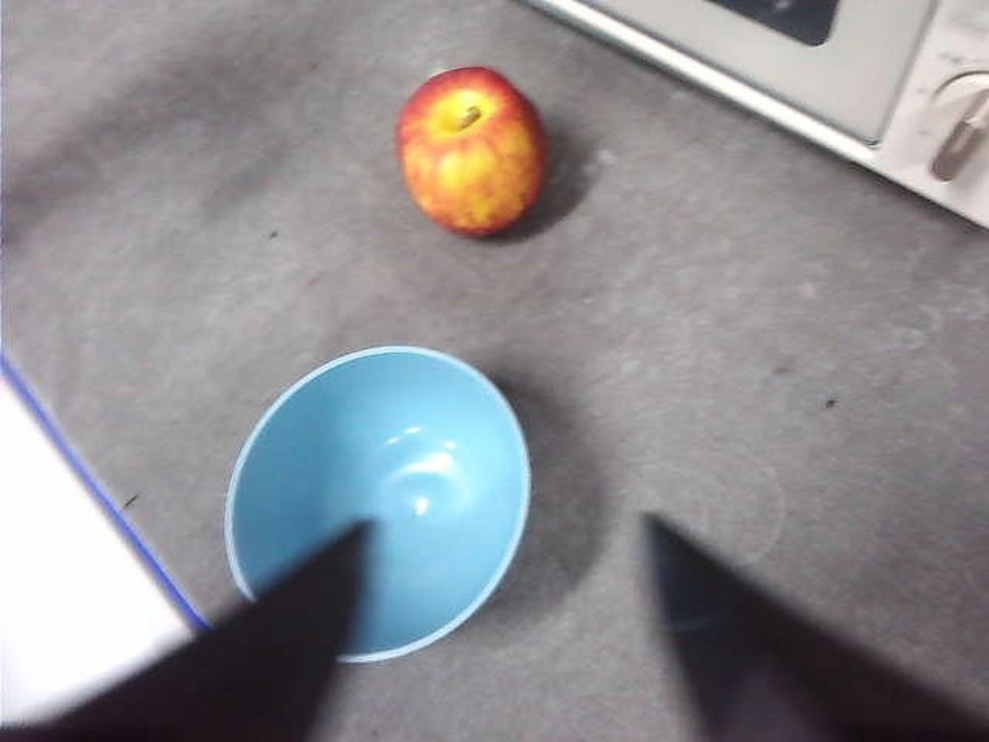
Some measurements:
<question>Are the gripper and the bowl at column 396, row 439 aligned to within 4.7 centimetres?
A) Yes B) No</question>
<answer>B)</answer>
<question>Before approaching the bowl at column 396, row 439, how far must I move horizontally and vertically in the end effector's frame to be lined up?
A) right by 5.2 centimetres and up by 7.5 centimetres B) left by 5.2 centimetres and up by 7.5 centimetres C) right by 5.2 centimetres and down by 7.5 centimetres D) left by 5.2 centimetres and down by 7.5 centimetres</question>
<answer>D)</answer>
